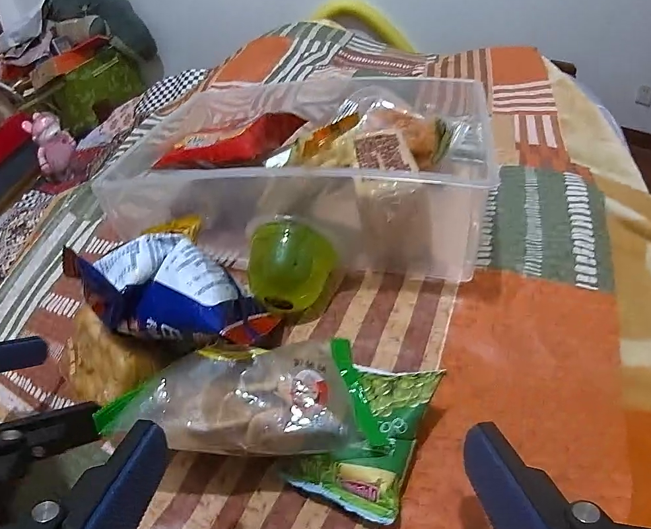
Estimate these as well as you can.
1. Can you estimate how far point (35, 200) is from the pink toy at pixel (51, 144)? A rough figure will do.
Around 227 millimetres.
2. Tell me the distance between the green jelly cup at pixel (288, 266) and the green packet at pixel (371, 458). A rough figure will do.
It's about 112 millimetres.
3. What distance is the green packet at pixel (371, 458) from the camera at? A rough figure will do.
Its depth is about 135 millimetres.
